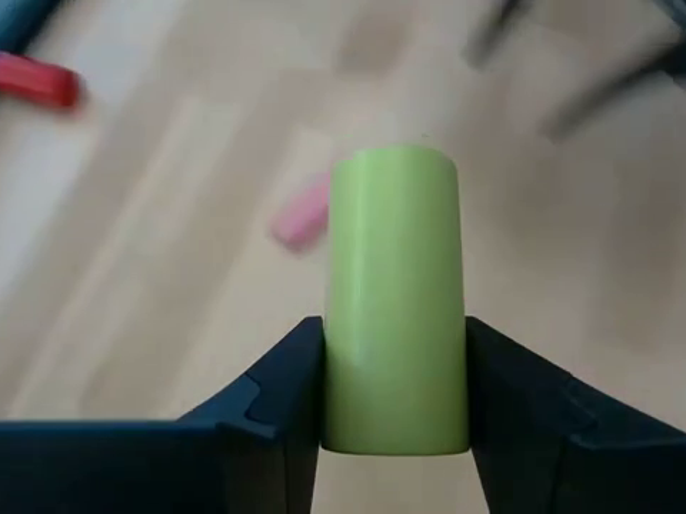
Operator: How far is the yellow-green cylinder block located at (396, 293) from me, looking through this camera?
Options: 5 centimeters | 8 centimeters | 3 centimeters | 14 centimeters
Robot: 8 centimeters
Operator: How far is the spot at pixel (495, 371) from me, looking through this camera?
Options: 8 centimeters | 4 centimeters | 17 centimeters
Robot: 8 centimeters
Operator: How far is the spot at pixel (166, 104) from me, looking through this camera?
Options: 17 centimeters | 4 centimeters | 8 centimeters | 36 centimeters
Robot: 36 centimeters
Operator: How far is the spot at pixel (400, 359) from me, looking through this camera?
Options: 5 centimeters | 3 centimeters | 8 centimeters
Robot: 8 centimeters
